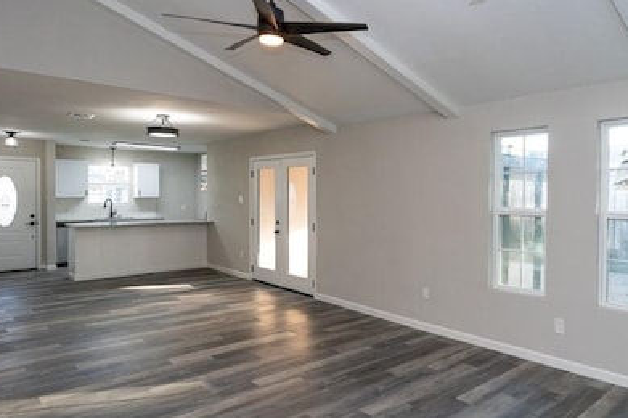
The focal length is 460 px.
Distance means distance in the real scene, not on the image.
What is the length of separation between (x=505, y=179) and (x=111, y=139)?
24.9 ft

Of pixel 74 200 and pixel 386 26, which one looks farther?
pixel 74 200

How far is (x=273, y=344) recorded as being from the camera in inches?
189

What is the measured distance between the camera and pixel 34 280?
28.6 ft

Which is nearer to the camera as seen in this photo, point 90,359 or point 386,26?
point 386,26

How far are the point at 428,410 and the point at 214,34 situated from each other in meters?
3.97

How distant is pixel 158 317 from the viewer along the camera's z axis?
237 inches

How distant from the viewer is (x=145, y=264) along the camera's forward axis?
9181 millimetres

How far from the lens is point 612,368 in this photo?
350 centimetres

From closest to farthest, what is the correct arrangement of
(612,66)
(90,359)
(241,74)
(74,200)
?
1. (612,66)
2. (90,359)
3. (241,74)
4. (74,200)

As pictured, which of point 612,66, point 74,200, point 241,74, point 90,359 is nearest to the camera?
point 612,66

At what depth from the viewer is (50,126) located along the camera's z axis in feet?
26.1

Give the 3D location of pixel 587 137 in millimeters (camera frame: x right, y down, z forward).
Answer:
(2357, -618, 3635)

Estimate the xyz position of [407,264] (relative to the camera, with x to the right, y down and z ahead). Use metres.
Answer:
(1.14, 0.66, 5.40)

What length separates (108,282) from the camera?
8394 millimetres

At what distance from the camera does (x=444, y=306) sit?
4.95 m

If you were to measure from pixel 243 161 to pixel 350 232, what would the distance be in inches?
126

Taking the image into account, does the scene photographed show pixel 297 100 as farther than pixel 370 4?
Yes

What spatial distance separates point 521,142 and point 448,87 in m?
0.90

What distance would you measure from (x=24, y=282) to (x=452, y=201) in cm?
736

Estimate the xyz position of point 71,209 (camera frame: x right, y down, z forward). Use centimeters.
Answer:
(-497, 0, 1066)

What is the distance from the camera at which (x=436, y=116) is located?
4998 mm

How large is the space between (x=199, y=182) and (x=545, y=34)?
9670 millimetres
